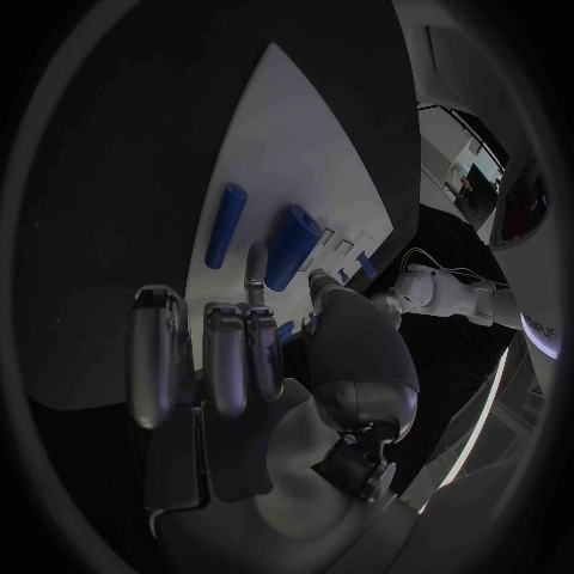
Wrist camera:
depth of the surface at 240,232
The camera is 4.4 in from the surface at 240,232.
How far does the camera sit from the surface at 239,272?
It's roughly 5.6 in from the lens.
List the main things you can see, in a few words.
Robot fingers, blue cylinders, small blue pieces, white board, dark table, robot body
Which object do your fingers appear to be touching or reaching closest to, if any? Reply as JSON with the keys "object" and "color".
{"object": "thick cylinder", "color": "blue"}
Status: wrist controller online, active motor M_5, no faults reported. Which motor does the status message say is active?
M_5
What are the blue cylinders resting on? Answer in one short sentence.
The blue cylinders are resting on a white board.
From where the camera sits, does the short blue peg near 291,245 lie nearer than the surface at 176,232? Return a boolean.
false
